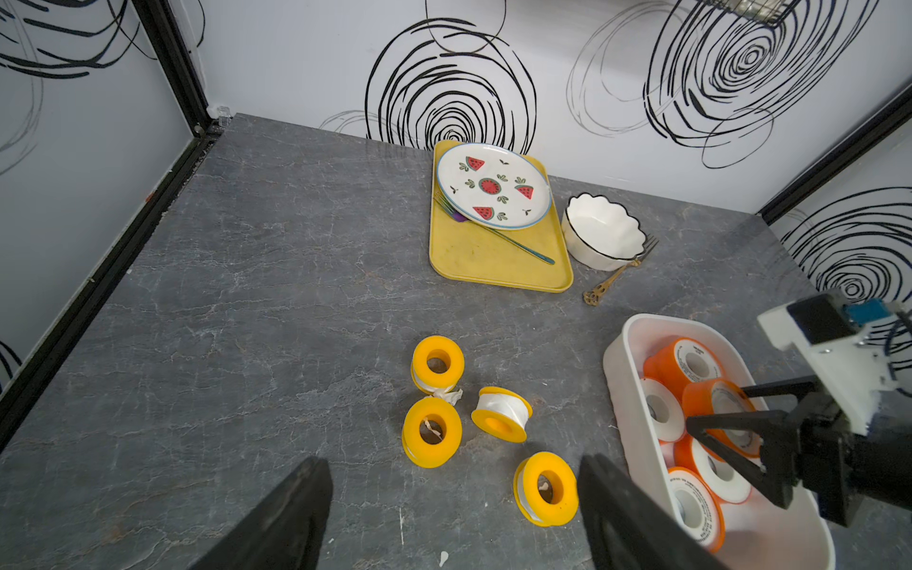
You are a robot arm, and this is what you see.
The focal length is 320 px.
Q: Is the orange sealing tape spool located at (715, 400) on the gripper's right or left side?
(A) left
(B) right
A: B
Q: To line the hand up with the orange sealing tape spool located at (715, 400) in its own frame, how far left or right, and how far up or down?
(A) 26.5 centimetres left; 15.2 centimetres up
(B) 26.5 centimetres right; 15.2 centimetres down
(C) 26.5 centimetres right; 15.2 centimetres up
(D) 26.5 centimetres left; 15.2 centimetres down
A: B
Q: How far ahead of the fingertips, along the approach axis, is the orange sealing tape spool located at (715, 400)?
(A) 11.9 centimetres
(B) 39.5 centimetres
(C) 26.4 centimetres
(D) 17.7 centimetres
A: D
